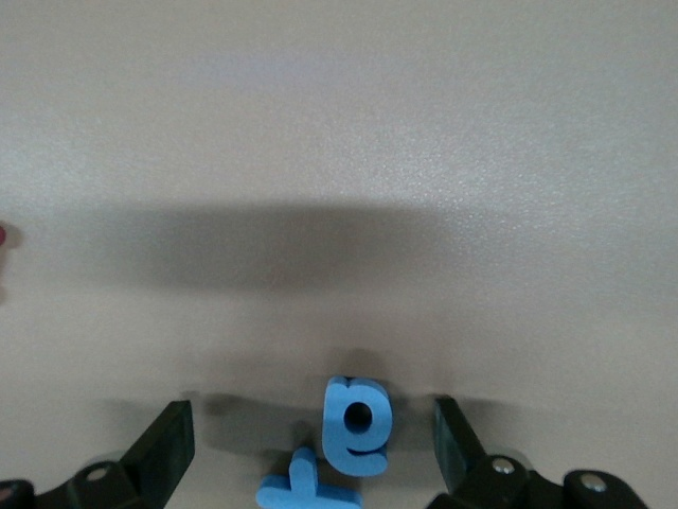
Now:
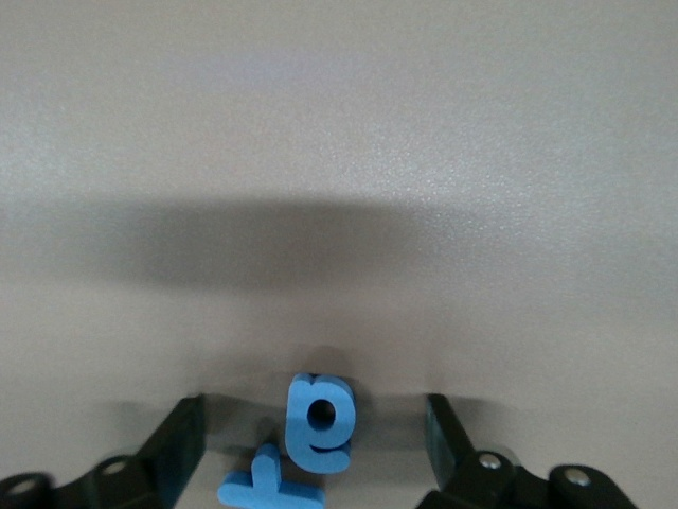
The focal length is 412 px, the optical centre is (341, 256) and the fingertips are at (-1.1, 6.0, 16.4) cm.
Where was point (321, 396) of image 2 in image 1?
[357, 399]
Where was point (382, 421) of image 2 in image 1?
[418, 423]
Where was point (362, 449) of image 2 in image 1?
[399, 451]
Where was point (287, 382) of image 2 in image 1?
[323, 385]
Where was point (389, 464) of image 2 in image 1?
[425, 467]
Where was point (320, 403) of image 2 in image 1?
[356, 406]
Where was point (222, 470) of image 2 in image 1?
[259, 473]
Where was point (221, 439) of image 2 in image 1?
[257, 442]
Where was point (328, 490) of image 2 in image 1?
[366, 493]
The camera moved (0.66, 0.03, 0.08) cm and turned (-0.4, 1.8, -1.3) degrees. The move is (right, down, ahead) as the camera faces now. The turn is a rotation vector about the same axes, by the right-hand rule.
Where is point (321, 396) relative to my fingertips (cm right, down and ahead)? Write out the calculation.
Same point in image 1: (357, 399)
Lens distortion: small
Corrected for the turn = (357, 399) rotated by (0.4, -1.8, 1.3) degrees = (341, 396)
Shift in x = 341 - 321 = 20 px
Pixels from centre = 341 - 341 = 0 px
Depth = (focal length * move right - pixels from centre * move ahead) / shift = (412 * 0.66 - 0 * 0.08) / 20 = (271.92 - 0) / 20 = 271.92 / 20 = 13.6 cm
Right of the camera = (x - centre x) * depth / focal length = (321 - 341) * 13.6 / 412 = -0.7 cm
Down from the camera = (y - centre y) * depth / focal length = (396 - 256) * 13.6 / 412 = 4.6 cm
Offset = (right, down, depth) - fingertips = (-0.7, 4.6, 13.6) - (-1.1, 6.0, 16.4) = (0.4, -1.4, -2.8) cm
Is that point where the fingertips would close? maybe
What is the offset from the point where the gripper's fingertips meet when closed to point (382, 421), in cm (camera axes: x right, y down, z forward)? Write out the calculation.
Same point in image 1: (418, 423)
Lens distortion: small
Corrected for the turn = (418, 423) rotated by (0.4, -1.8, 1.3) degrees = (401, 420)
Shift in x = 401 - 382 = 19 px
Pixels from centre = 401 - 341 = 60 px
Depth = (focal length * move right - pixels from centre * move ahead) / shift = (412 * 0.66 - 60 * 0.08) / 19 = (271.92 - 4.8) / 19 = 267.12 / 19 = 14.1 cm
Right of the camera = (x - centre x) * depth / focal length = (382 - 341) * 14.1 / 412 = 1.4 cm
Down from the camera = (y - centre y) * depth / focal length = (421 - 256) * 14.1 / 412 = 5.6 cm
Offset = (right, down, depth) - fingertips = (1.4, 5.6, 14.1) - (-1.1, 6.0, 16.4) = (2.5, -0.4, -2.3) cm
Is that point where the fingertips would close? maybe
